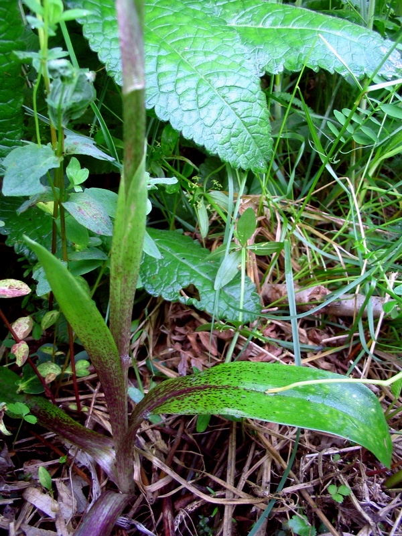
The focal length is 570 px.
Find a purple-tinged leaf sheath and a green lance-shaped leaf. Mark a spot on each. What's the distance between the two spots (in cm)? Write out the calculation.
Purple-tinged leaf sheath: pixel (89, 336), depth ≈ 18.8 cm
Green lance-shaped leaf: pixel (275, 408), depth ≈ 19.2 cm
Difference in the image plane ≈ 6.7 cm
Depth difference = 19.2 - 18.8 = 0.4 cm
Total distance = √(difference in the image plane² + depth difference²) = √(6.7² + 0.4²) = 6.7 cm
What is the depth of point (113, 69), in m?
0.238
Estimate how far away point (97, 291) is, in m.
0.270
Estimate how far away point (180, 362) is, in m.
0.268
